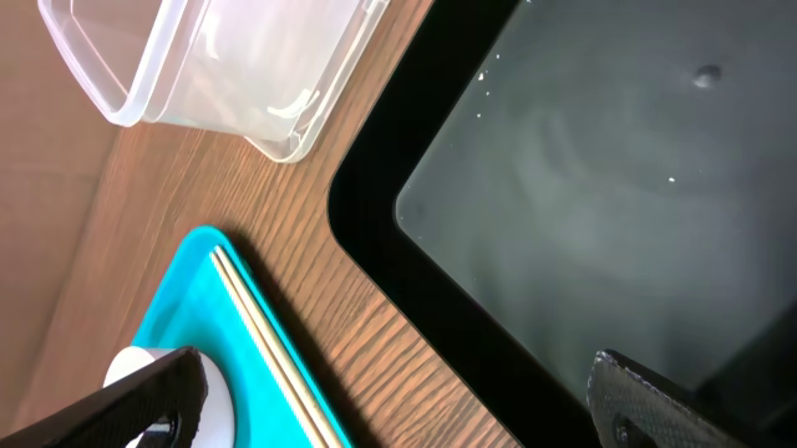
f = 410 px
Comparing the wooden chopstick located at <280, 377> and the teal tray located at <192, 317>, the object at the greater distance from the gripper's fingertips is the teal tray.
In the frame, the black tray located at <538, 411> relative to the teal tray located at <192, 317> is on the right.
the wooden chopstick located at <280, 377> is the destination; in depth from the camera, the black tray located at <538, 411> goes farther
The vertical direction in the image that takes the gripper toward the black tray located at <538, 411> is down.
